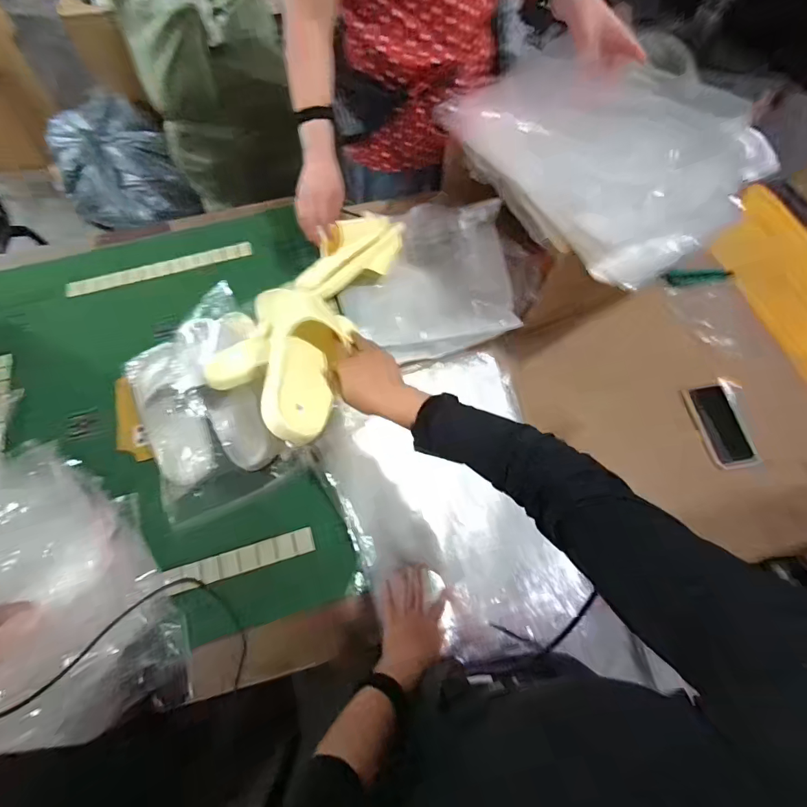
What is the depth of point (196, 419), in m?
0.679
